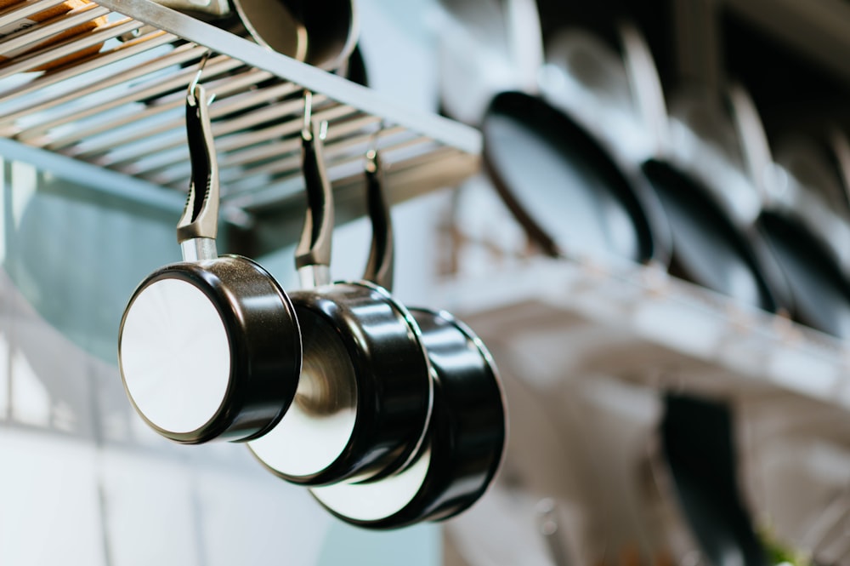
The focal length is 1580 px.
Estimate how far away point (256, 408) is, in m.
1.08
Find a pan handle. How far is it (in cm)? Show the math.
Location: (315, 205)
Edge pixels: (308, 91), (315, 285)
Size in pixels = √((315 − 308)² + (285 − 91)²) = 194 px
Real size ≈ 15.2 cm
Distance from the camera = focal length × real size ÷ size in pixels = 1580 × 15.2 ÷ 194 = 123.8 cm
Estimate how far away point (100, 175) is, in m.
1.34
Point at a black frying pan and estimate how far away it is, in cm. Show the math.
Location: (696, 202)
Edge pixels: (620, 26), (752, 305)
Size in pixels = √((752 − 620)² + (305 − 26)²) = 309 px
Real size ≈ 46.2 cm
Distance from the camera = focal length × real size ÷ size in pixels = 1580 × 46.2 ÷ 309 = 236.2 cm
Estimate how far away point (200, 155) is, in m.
1.14
